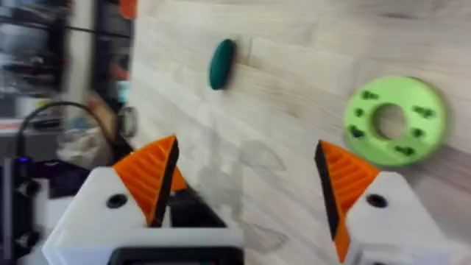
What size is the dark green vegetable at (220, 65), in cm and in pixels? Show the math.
Real size ≈ 8.9 cm
Endpoints: (215, 89), (227, 39)
Size in the image = √((227 - 215)² + (89 - 39)²) = 51 px
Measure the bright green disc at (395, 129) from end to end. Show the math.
Real size ≈ 8.3 cm
Endpoints: (395, 77), (395, 165)
Size in the image = 165 - 77 = 88 px
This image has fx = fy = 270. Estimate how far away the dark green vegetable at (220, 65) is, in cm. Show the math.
Depth = focal length · real size / size in the image = 270 · 8.9 / 51 = 47.1 cm
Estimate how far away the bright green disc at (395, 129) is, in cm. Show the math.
Depth = focal length · real size / size in the image = 270 · 8.3 / 88 = 25.5 cm
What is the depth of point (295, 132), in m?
0.374
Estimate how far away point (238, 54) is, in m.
0.462
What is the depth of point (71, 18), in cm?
238.8
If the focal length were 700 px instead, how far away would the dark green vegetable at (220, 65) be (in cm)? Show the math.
Depth = focal length · real size / size in the image = 700 · 8.9 / 51 = 122.2 cm
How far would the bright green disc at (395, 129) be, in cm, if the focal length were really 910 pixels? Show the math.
Depth = focal length · real size / size in the image = 910 · 8.3 / 88 = 85.8 cm
